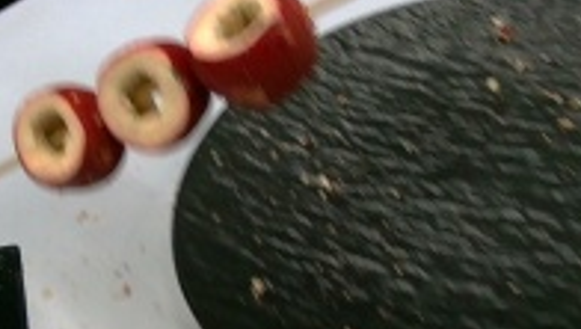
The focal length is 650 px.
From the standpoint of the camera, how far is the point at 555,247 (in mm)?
198

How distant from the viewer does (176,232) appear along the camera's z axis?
0.760 feet

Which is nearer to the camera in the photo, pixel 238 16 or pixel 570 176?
pixel 238 16

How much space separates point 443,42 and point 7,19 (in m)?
0.340

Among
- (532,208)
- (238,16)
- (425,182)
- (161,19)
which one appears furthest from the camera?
(161,19)

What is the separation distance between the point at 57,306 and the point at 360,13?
0.213 m

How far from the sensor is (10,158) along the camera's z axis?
347 mm

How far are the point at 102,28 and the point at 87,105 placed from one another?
0.267m

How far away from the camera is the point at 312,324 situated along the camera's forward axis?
0.197 metres

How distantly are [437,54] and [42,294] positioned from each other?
7.65 inches

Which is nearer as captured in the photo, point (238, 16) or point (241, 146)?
point (238, 16)

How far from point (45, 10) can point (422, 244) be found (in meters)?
0.364

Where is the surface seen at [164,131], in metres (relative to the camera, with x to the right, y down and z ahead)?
(-0.033, -0.008, 0.170)

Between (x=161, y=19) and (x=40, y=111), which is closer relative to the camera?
(x=40, y=111)

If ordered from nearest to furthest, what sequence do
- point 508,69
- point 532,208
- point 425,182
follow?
point 532,208
point 425,182
point 508,69

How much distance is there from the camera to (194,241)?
229 mm

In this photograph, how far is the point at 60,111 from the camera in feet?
0.580

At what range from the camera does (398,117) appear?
0.864 ft

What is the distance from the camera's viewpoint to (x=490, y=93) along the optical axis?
0.845 feet

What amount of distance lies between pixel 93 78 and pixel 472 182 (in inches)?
9.61

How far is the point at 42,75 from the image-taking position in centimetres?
40.1

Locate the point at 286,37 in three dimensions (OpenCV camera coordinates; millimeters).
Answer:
(-1, -31, 162)

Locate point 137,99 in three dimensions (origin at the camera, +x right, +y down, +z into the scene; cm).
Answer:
(-4.1, -1.7, 17.5)
